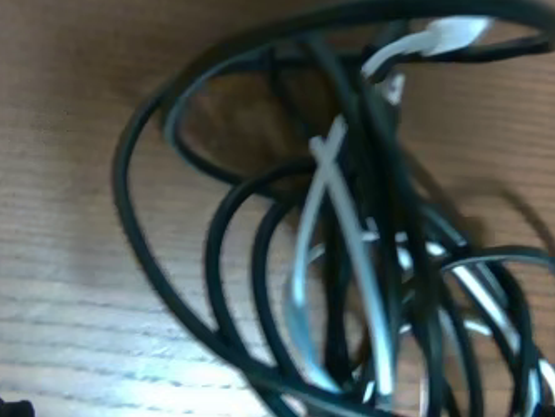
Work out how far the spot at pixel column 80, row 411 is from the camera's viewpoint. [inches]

~7.1 inches

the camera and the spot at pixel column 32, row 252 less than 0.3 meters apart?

yes

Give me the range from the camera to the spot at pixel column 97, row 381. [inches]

~7.1 inches

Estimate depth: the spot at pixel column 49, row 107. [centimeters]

~17.0 centimeters

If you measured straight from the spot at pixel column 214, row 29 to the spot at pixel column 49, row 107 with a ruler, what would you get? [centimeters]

~5.7 centimeters

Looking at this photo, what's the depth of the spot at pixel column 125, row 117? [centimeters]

~17.4 centimeters

